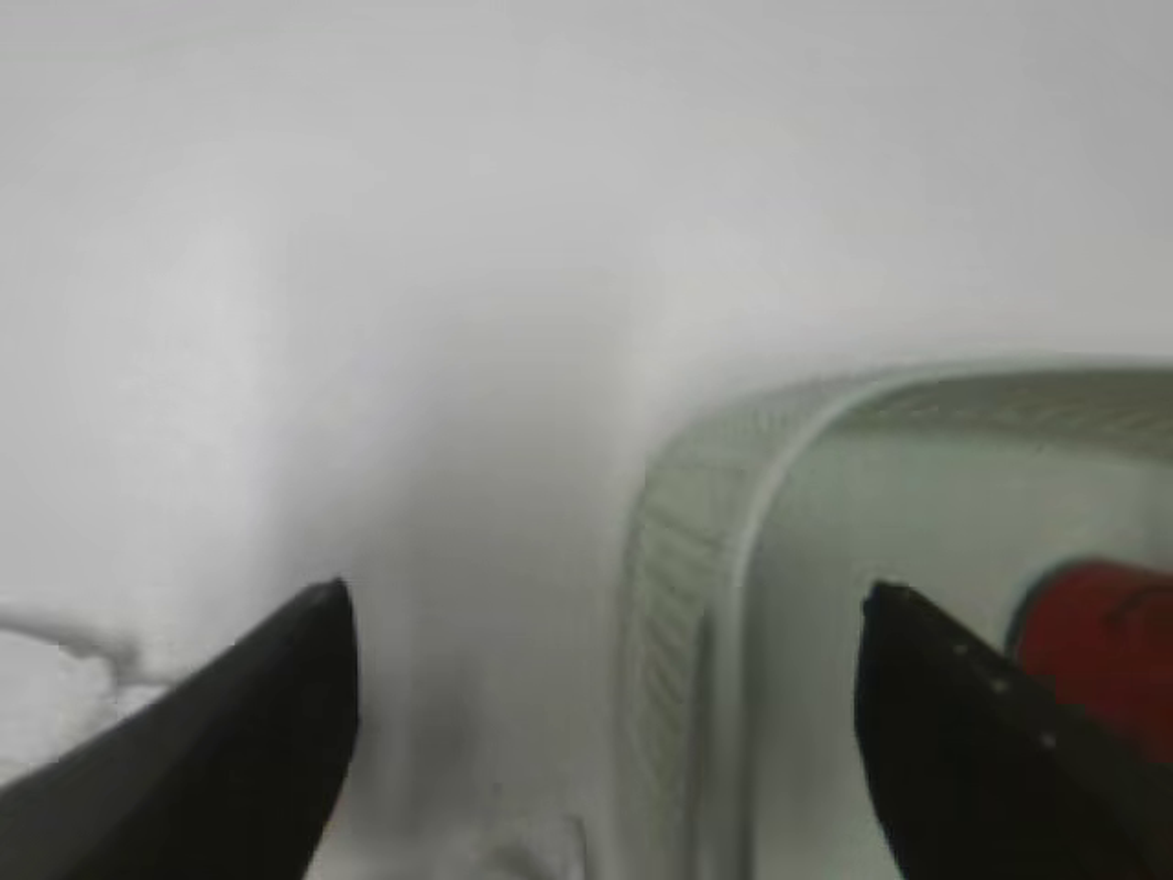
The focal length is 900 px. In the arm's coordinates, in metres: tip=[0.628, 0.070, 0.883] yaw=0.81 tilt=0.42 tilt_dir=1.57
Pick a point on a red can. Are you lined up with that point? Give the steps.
Red can: pixel (1100, 633)
Where the gripper would land: (469, 516)
Offset right in the image ≈ 0.154 m
Offset up in the image ≈ -0.030 m
Image right, in the arm's axes = (cos(yaw), sin(yaw)) = (cos(0.81), sin(0.81)) = (0.689, 0.724)
Image up, in the arm's axes = (-sin(yaw), cos(yaw)) = (-0.724, 0.689)
Move = offset right × image right + offset up × image up = 0.154 × (0.689, 0.724) + (-0.030) × (-0.724, 0.689) = (0.128, 0.091) m
New position = tip + move = (0.628, 0.070) + (0.128, 0.091) = (0.756, 0.161) m
Distance to move = √(0.128² + 0.091²) = 0.157 m
Lined up (within 0.02 m)? 0.157 ≥ 0.02, so no
